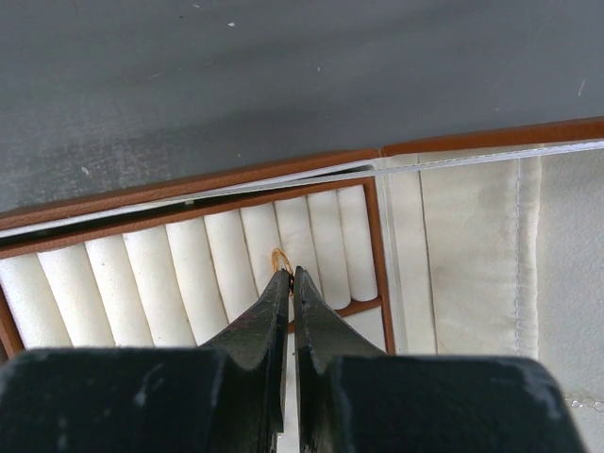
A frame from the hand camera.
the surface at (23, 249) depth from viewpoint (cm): 13.2
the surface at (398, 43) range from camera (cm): 21.8
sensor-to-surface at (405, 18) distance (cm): 21.7
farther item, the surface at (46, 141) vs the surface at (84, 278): surface at (46, 141)
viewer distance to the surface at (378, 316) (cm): 17.6
